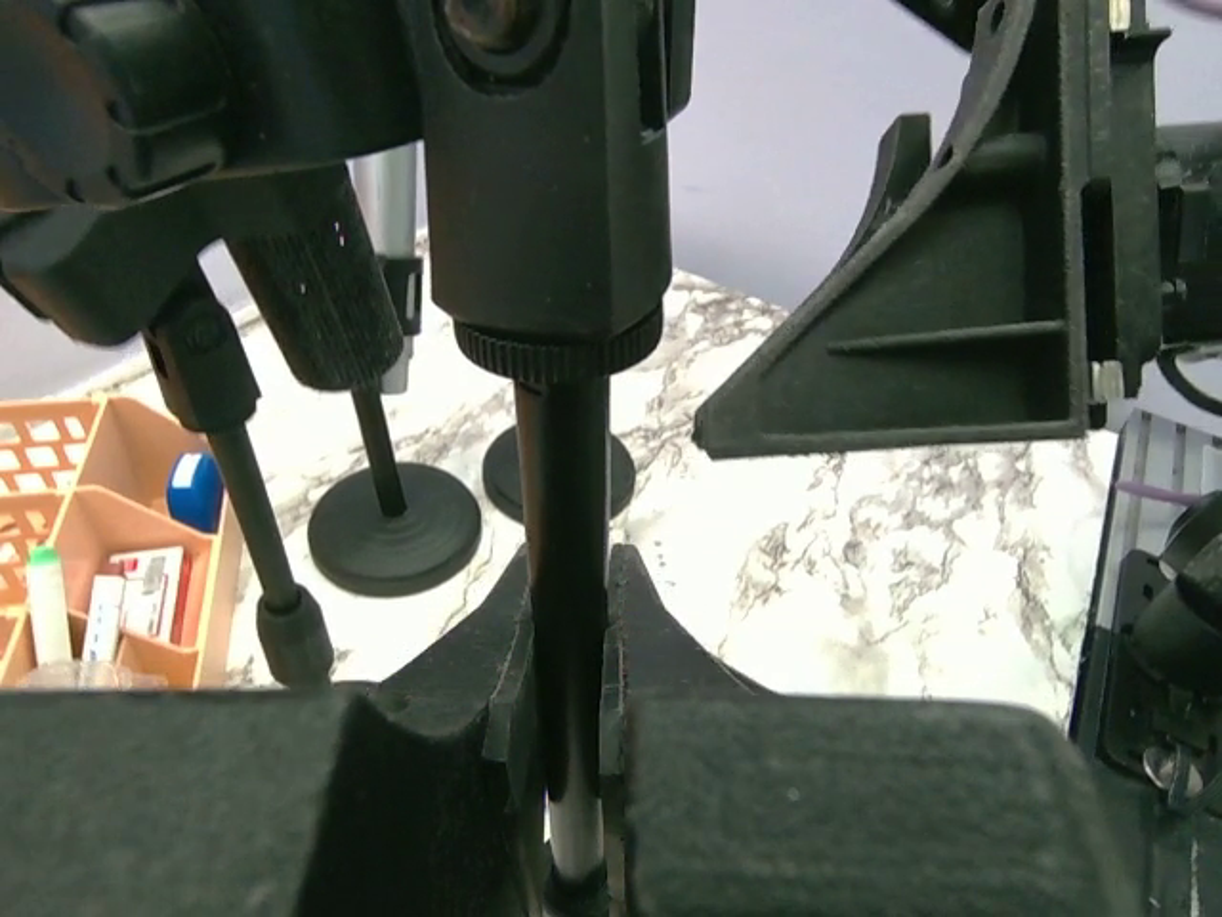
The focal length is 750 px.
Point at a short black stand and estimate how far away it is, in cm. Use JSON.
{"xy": [396, 526], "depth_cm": 48.5}
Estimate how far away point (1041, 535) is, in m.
0.566
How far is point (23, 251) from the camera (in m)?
0.156
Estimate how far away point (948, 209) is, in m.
0.167
